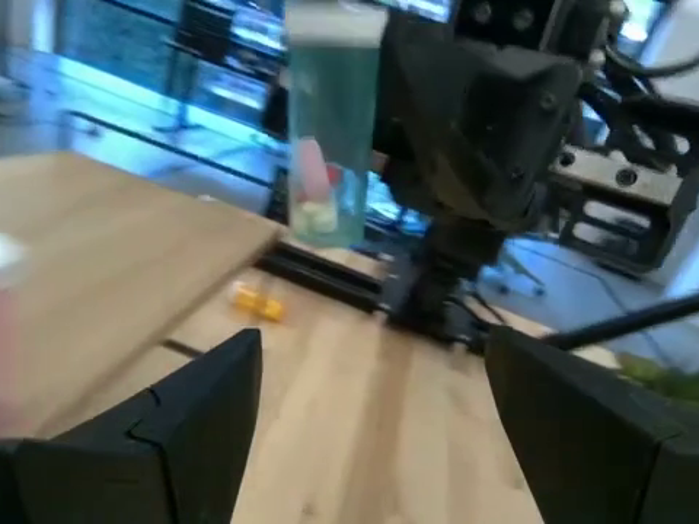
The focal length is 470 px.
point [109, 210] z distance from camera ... 0.310 metres
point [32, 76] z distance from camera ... 3.591 metres
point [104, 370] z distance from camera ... 0.182 metres
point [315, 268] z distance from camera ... 0.660 metres
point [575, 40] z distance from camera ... 0.196 metres
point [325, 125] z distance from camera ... 0.123 metres
